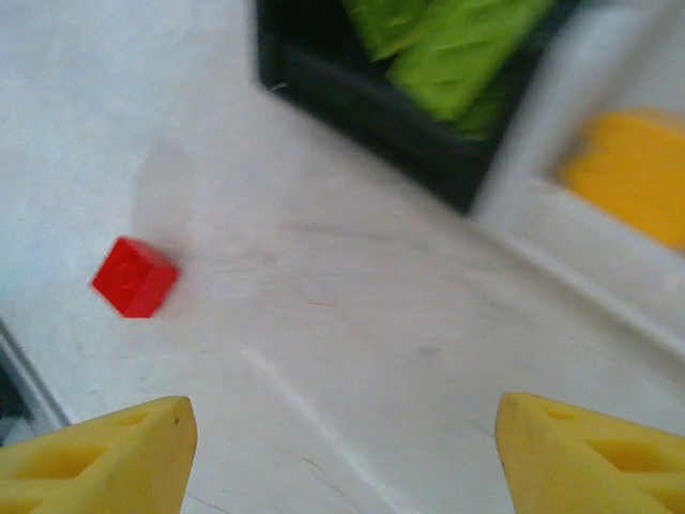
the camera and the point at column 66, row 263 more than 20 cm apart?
yes
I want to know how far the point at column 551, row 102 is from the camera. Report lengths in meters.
0.113 m
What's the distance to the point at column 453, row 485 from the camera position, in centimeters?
16.9 cm
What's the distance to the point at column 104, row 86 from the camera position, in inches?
10.9 in
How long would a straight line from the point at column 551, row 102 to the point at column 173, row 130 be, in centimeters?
21.0 cm
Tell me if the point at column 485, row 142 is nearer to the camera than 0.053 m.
no
